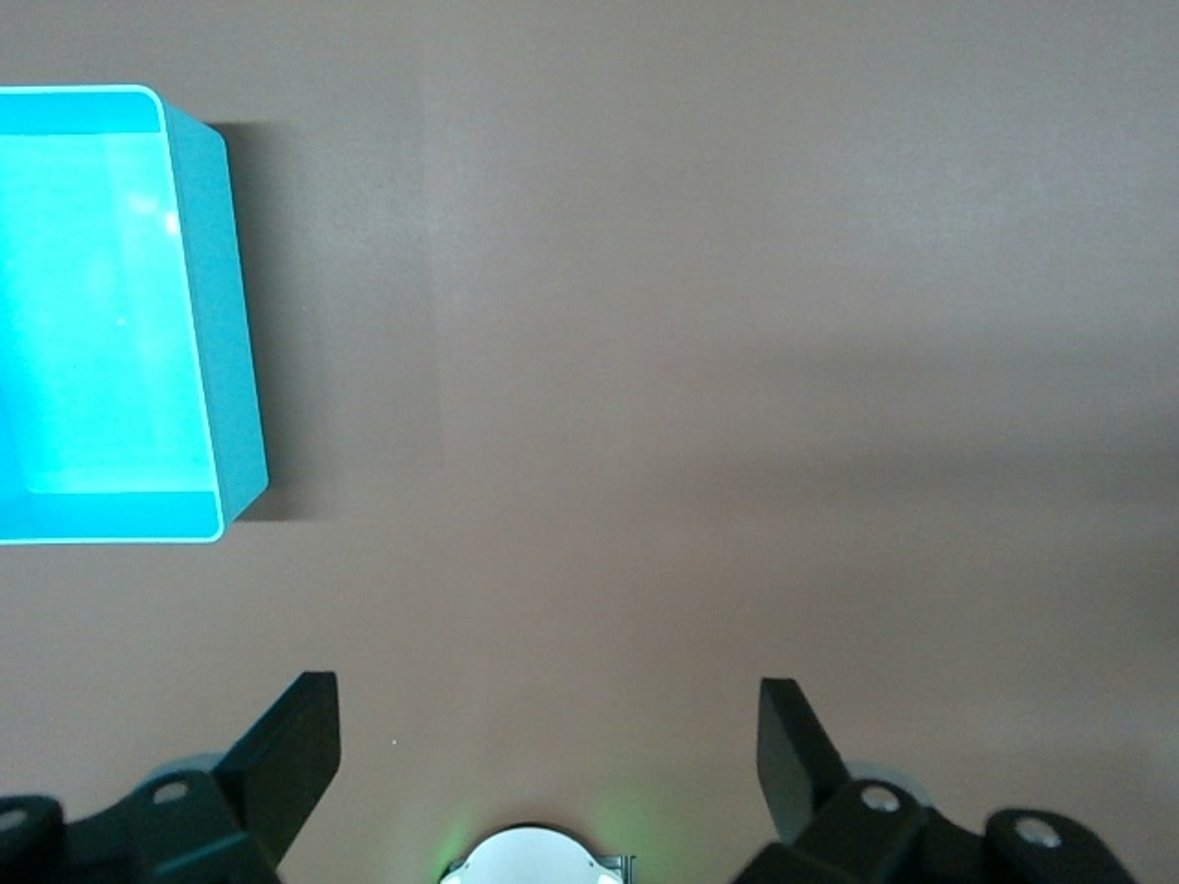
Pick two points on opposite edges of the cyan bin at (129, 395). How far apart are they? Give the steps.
Actual span ≈ 32.6 cm
Opposite edges: (133, 85), (133, 540)
Span in pixels = 540 - 85 = 455 px
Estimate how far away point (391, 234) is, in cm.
58.3
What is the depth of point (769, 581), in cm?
65.6
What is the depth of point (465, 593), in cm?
66.0
